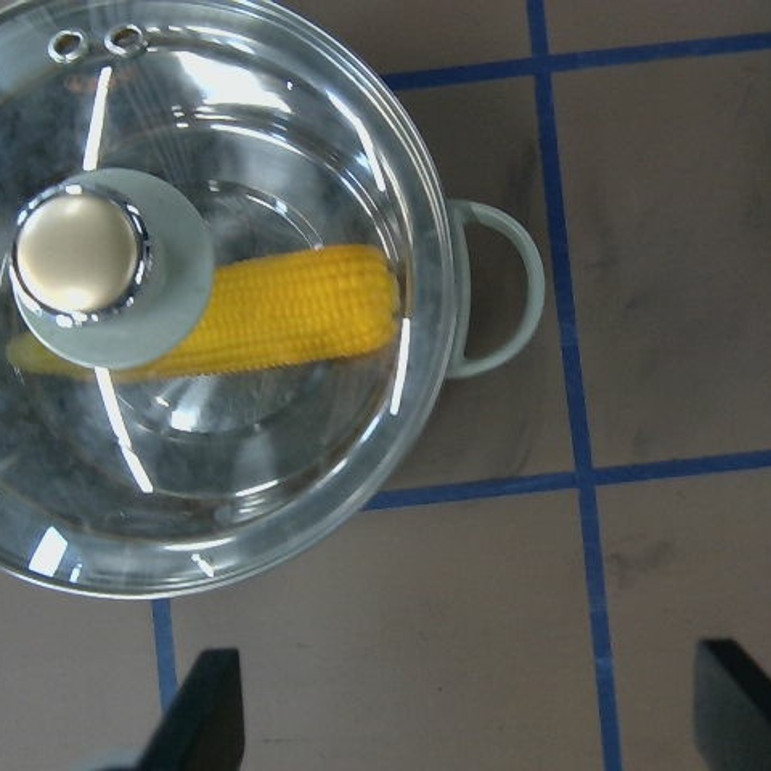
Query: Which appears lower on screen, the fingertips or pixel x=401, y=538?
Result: the fingertips
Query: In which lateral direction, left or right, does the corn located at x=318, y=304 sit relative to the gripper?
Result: left
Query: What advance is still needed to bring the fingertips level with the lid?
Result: approximately 20.7 cm
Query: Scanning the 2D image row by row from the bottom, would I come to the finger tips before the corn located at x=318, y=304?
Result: yes
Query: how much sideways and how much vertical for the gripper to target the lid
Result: 16.1 cm to the left; 14.9 cm up
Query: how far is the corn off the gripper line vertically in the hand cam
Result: 7.9 cm up
